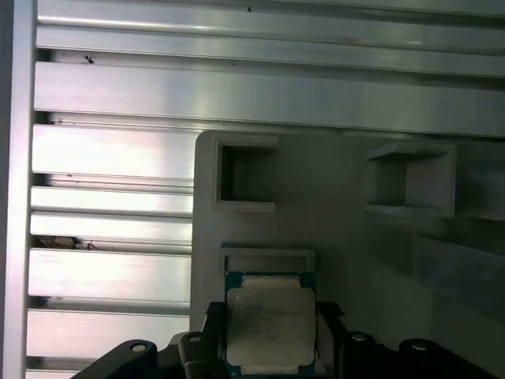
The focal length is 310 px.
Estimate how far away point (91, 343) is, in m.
0.203
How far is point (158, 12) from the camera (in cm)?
19.9
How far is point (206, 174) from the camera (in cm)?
19.5
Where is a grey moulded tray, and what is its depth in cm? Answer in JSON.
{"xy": [409, 177], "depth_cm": 19.4}
